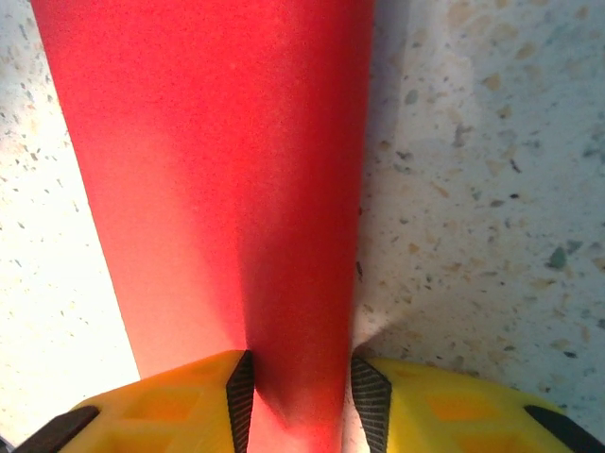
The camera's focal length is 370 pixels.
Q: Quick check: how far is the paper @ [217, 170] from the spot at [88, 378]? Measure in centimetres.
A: About 15.9 cm
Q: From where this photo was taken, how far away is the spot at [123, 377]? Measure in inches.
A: About 6.3 in
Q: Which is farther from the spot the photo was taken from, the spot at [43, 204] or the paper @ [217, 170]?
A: The spot at [43, 204]
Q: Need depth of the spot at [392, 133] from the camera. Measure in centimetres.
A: About 6.3 cm
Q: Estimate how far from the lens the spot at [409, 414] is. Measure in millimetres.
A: About 61 mm
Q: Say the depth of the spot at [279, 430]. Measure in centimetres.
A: About 10.2 cm
